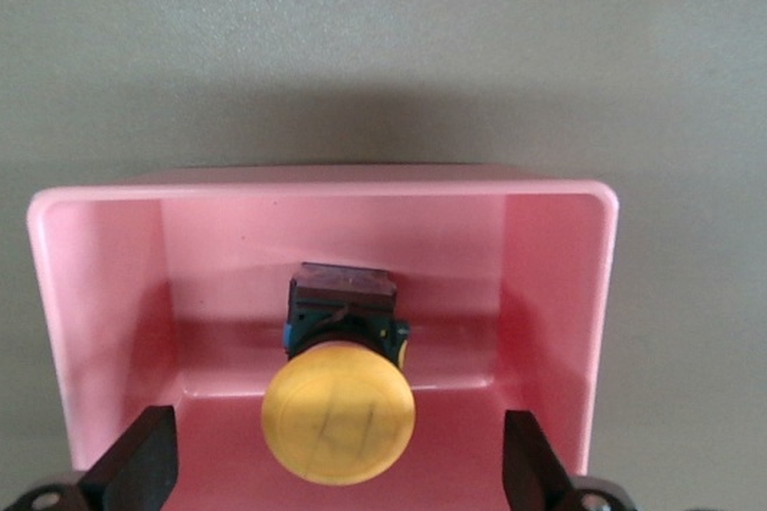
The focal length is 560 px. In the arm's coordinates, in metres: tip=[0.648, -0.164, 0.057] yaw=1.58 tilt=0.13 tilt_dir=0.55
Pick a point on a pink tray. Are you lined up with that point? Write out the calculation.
Pink tray: pixel (97, 305)
Going straight down, the gripper lands at: (345, 423)
Error right in the image ≈ -0.069 m
Error up in the image ≈ 0.039 m
Image right, in the arm's axes = (cos(yaw), sin(yaw)) = (cos(1.58), sin(1.58)) = (-0.009, 1.000)
Image up, in the arm's axes = (-sin(yaw), cos(yaw)) = (-1.000, -0.009)
Move = error right × image right + error up × image up = -0.069 × (-0.009, 1.000) + 0.039 × (-1.000, -0.009) = (-0.038, -0.069) m
Target = tip + move = (0.648, -0.164) + (-0.038, -0.069) = (0.610, -0.233) m
Distance to move = √((-0.038)² + (-0.069)²) = 0.079 m
Lined up (within 0.02 m)? 0.079 ≥ 0.02, so no
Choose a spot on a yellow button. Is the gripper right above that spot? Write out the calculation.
Yellow button: pixel (337, 418)
Going straight down, the gripper lands at: (345, 423)
Error right in the image ≈ -0.003 m
Error up in the image ≈ 0.016 m
Image right, in the arm's axes = (cos(yaw), sin(yaw)) = (cos(1.58), sin(1.58)) = (-0.009, 1.000)
Image up, in the arm's axes = (-sin(yaw), cos(yaw)) = (-1.000, -0.009)
Move = error right × image right + error up × image up = -0.003 × (-0.009, 1.000) + 0.016 × (-1.000, -0.009) = (-0.016, -0.003) m
Target = tip + move = (0.648, -0.164) + (-0.016, -0.003) = (0.632, -0.167) m
Distance to move = √((-0.016)² + (-0.003)²) = 0.016 m
Lined up (within 0.02 m)? 0.016 < 0.02, so yes
